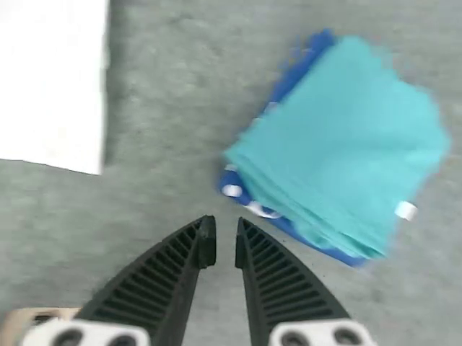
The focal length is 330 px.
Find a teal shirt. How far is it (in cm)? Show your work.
Location: (346, 144)
Edge pixels: (284, 231), (396, 75)
Size in the image = sqrt((396 - 284)^2 + (231 - 75)^2) = 192 px
Actual size: about 16.2 cm
Distance from the camera = focal length * actual size / size in the image = 330 * 16.2 / 192 = 27.8 cm
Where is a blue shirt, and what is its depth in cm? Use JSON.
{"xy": [307, 53], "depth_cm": 28.5}
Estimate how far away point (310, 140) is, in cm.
26.1
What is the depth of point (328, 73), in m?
0.266
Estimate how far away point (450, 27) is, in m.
0.327
